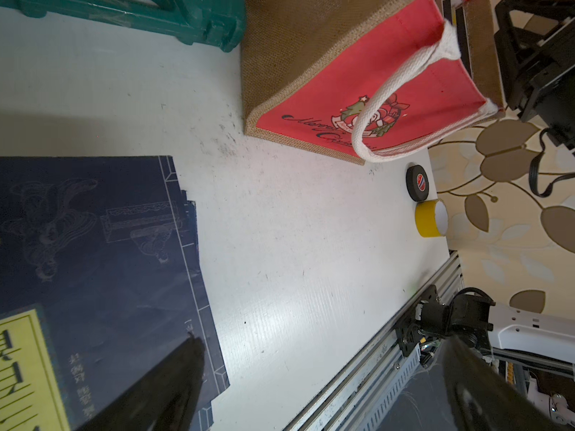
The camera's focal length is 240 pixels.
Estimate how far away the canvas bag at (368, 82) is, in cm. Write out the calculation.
Physical size ≈ 27.1 cm
Edges: (242, 82), (472, 82)
Apparent size = 472 - 242 = 230 px
Depth = focal length · physical size / apparent size = 240 · 27.1 / 230 = 28.3 cm
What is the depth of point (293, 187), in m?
0.36
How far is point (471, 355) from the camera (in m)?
0.08
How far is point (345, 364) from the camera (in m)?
0.39
